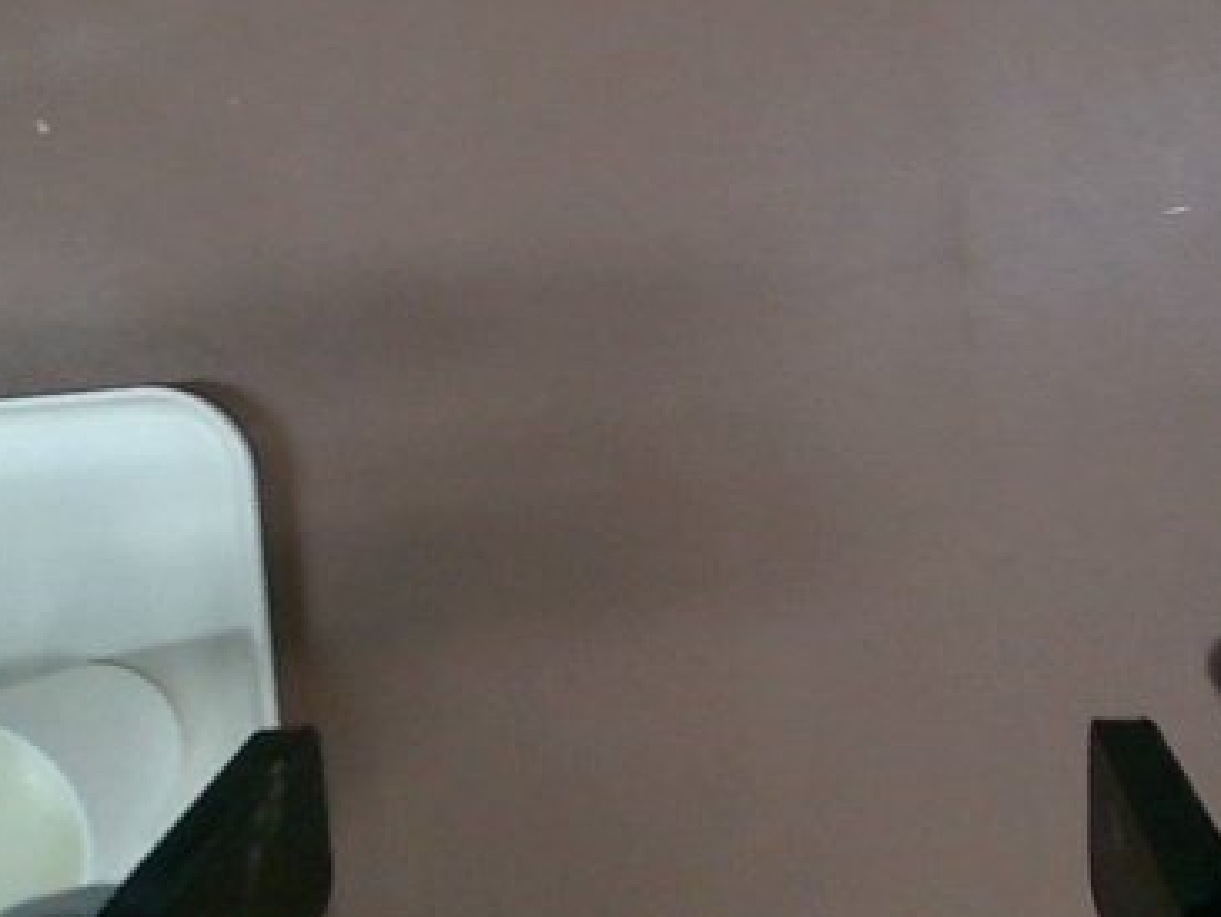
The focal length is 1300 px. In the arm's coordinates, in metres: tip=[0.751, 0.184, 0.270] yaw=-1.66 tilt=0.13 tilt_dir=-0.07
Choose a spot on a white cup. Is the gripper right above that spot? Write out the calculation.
White cup: at (21, 798)
Where the gripper would land: (754, 456)
Offset right in the image ≈ -0.216 m
Offset up in the image ≈ -0.091 m
Image right, in the arm's axes = (cos(yaw), sin(yaw)) = (cos(-1.66), sin(-1.66)) = (-0.089, -0.996)
Image up, in the arm's axes = (-sin(yaw), cos(yaw)) = (0.996, -0.089)
Move = offset right · image right + offset up · image up = -0.216 · (-0.089, -0.996) + (-0.091) · (0.996, -0.089) = (-0.071, 0.223) m
Target = tip + move = (0.751, 0.184) + (-0.071, 0.223) = (0.680, 0.407) m
Distance to move = √((-0.071)² + 0.223²) = 0.234 m
Lined up (within 0.02 m)? 0.234 ≥ 0.02, so no
